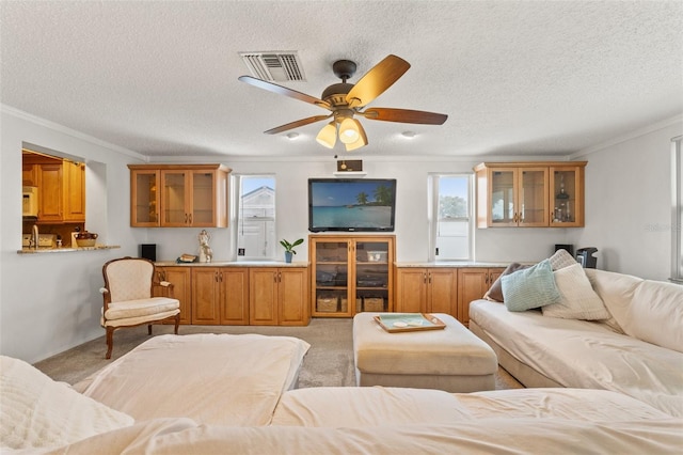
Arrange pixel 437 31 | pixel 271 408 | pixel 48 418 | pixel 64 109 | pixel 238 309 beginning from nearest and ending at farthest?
pixel 48 418 < pixel 271 408 < pixel 437 31 < pixel 64 109 < pixel 238 309

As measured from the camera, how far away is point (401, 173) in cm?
450

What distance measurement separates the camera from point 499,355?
2.73 meters

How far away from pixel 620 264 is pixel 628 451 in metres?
3.93

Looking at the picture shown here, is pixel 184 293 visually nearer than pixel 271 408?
No

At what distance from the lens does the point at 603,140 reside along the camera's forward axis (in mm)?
3574

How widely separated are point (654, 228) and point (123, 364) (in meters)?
4.65

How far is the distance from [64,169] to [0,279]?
1923mm

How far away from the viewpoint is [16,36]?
5.43 feet

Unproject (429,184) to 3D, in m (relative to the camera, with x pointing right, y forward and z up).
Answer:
(1.35, 4.54, 0.66)

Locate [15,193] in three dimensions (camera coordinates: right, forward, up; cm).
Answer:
(-300, 273, 31)

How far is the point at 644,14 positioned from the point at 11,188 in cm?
472

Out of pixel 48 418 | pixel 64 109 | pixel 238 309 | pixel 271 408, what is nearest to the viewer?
pixel 48 418

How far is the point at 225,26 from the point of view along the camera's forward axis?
5.11ft

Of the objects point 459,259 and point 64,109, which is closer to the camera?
point 64,109

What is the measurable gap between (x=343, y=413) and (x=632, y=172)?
13.4 ft

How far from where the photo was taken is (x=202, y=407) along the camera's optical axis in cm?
119

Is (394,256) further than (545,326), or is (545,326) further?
(394,256)

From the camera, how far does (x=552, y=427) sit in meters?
0.62

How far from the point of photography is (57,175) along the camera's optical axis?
3.96 metres

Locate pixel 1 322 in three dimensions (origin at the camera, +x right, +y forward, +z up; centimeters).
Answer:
(-302, 263, -84)

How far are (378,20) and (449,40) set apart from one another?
45 cm

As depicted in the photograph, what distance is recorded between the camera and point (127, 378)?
4.52ft
